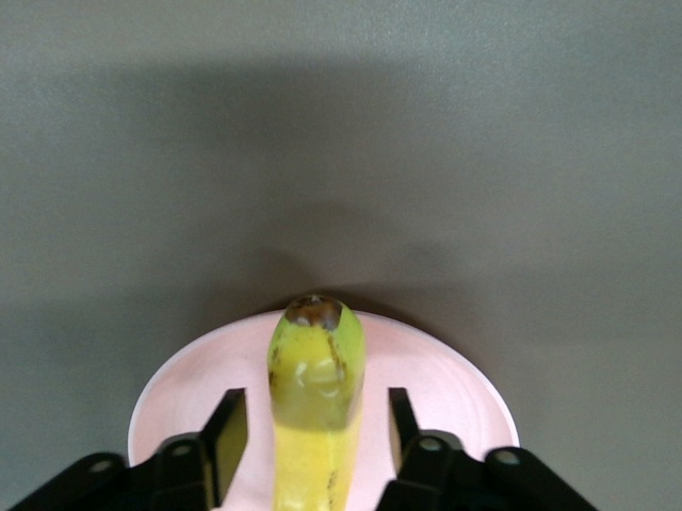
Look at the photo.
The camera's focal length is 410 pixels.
Camera distance of the pink plate near (x=449, y=383)? Reply in plain English. About 199mm from the camera.
Work out how far the surface at (x=65, y=449) is from the camera's viewpoint. Reply in plain English. Around 243mm.
Work out how far the banana near (x=315, y=372) is from the camera's viewpoint. Reply in plain English. 126mm from the camera.
Assess if the surface at (x=449, y=454) is at a larger distance from the camera than the surface at (x=123, y=101). Reply YES or NO. NO
